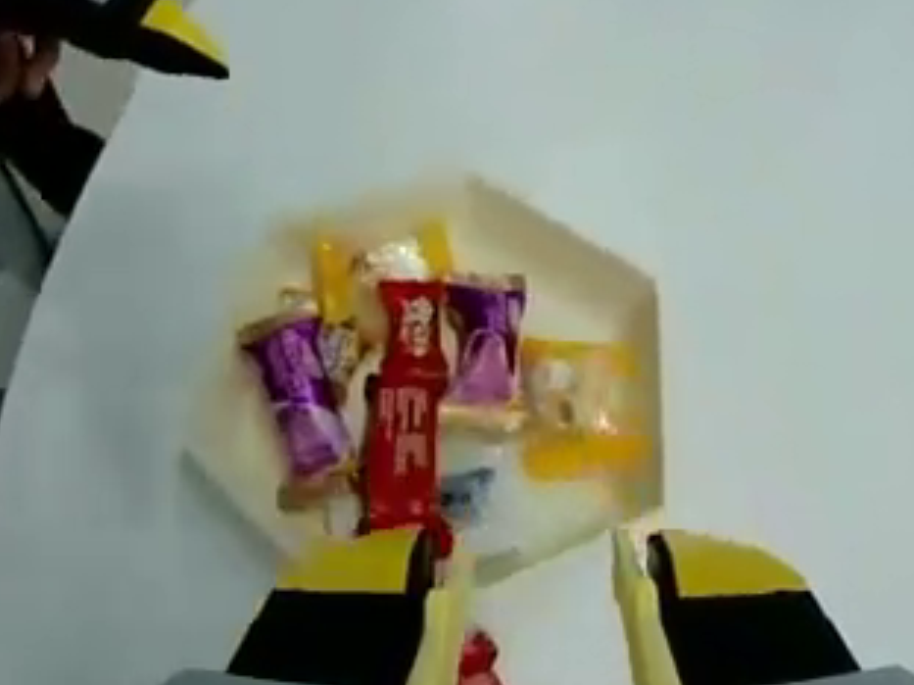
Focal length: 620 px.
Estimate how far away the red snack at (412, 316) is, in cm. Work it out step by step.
Actual size ≈ 4.5 cm
Endpoints: (411, 279), (414, 376)
Size in the image = sqrt((414 - 411)^2 + (376 - 279)^2) = 97 px
Depth = focal length * actual size / size in the image = 620 * 4.5 / 97 = 28.8 cm
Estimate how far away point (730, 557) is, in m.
0.091
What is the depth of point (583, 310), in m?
0.311
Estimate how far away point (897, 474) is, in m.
0.277
